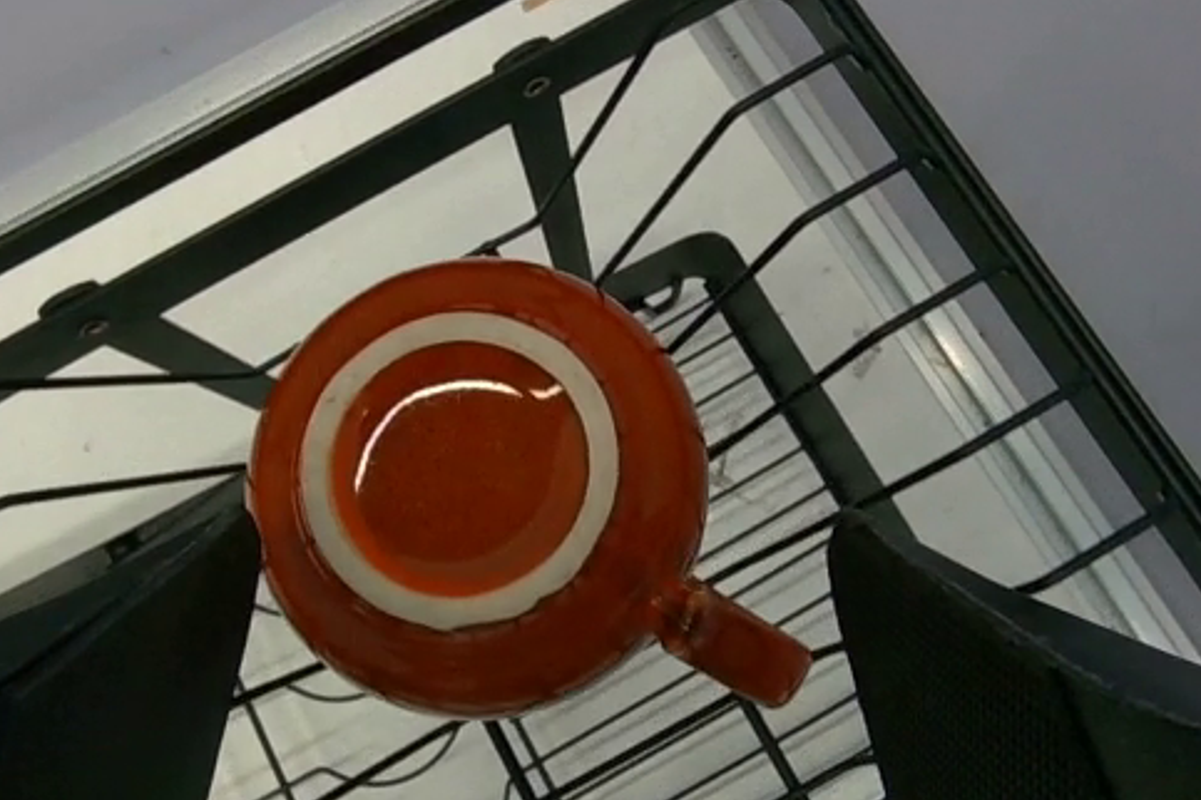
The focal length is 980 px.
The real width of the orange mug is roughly 75 mm.
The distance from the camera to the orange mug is 154 mm.
